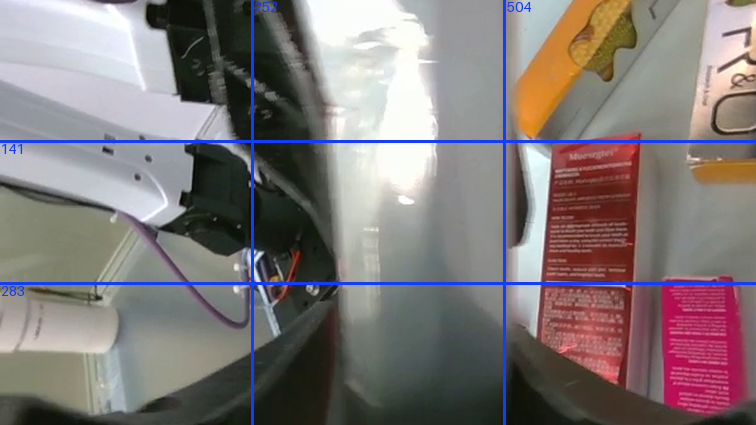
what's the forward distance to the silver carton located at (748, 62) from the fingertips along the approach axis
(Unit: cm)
16.4 cm

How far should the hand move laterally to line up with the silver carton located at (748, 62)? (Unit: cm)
18.3 cm right

